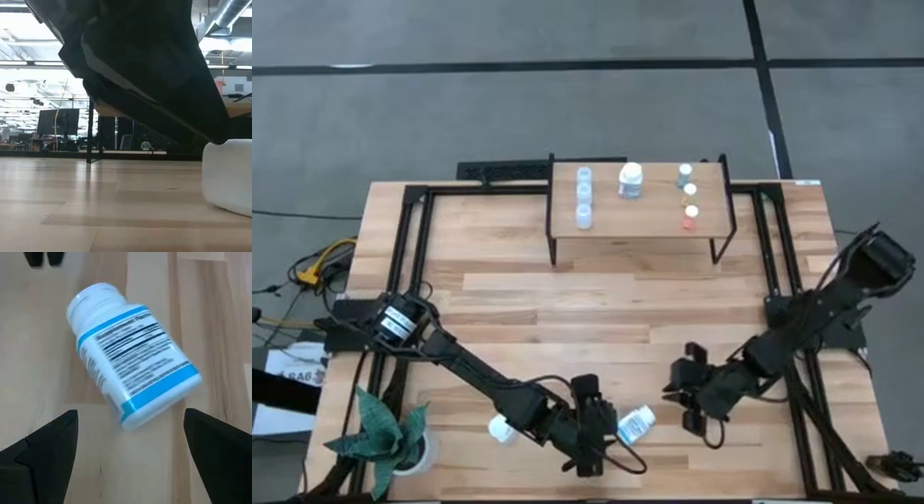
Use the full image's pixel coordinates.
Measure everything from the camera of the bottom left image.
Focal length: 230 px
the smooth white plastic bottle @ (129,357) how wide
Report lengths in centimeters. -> 4.7 centimeters.
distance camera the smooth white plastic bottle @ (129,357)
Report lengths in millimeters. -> 117 millimeters.
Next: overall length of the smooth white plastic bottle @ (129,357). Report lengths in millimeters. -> 84 millimeters.
